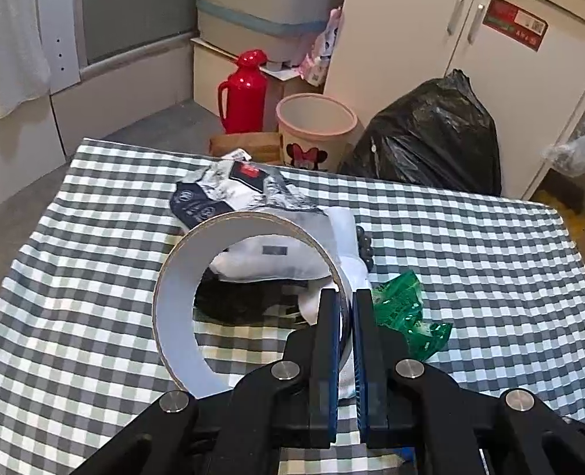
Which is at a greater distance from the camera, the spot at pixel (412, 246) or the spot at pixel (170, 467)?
The spot at pixel (412, 246).
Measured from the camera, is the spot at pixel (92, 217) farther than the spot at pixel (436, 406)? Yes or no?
Yes.
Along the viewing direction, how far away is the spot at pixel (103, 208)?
30.1 cm.
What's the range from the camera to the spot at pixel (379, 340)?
9.1 cm.
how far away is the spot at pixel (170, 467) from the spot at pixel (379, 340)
6.1 cm.
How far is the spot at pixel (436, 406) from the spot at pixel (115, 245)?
27.9 cm.
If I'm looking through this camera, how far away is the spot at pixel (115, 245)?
27.8 cm.
